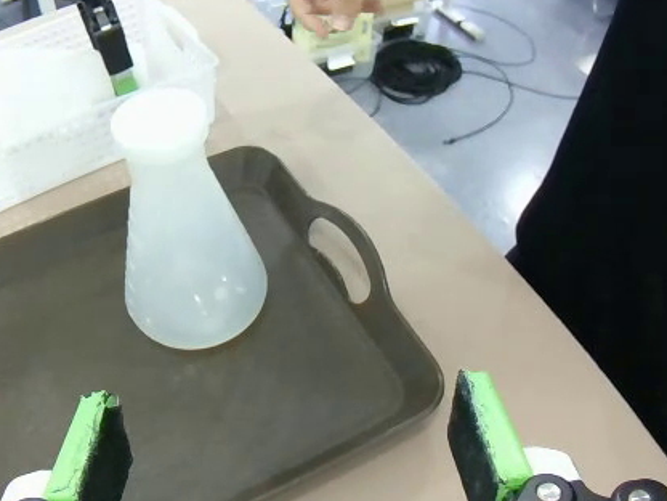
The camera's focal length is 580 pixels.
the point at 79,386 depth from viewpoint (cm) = 37
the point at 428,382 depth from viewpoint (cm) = 37
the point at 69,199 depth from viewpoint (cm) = 50
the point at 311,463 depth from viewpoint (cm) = 35
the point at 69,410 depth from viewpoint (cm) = 36
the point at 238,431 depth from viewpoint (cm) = 36
